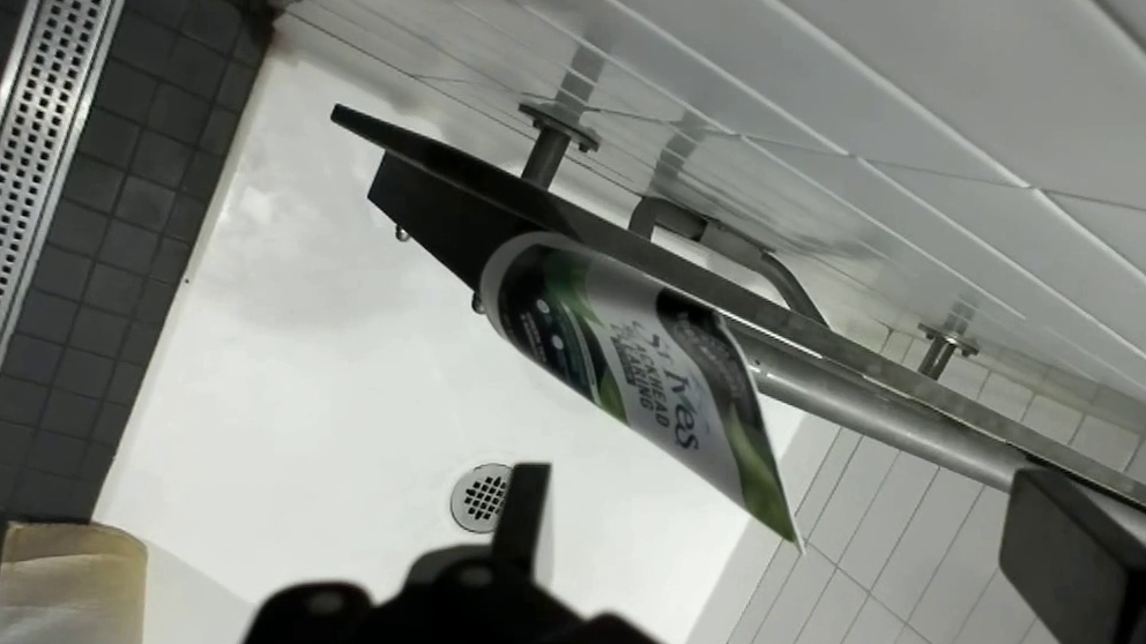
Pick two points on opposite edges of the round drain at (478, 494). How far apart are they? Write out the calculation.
Physical size ≈ 10.8 cm
Opposite edges: (468, 529), (487, 464)
Size in pixels = √((487 − 468)² + (529 − 464)²) = 68 px
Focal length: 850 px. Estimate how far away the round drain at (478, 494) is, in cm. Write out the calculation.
Distance from the camera = focal length × physical size / size in pixels = 850 × 10.8 / 68 = 135.0 cm
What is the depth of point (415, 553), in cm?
126.9
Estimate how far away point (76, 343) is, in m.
0.966
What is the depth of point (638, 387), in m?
0.274
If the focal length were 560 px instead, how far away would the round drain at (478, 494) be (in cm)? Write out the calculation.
Distance from the camera = focal length × physical size / size in pixels = 560 × 10.8 / 68 = 88.9 cm
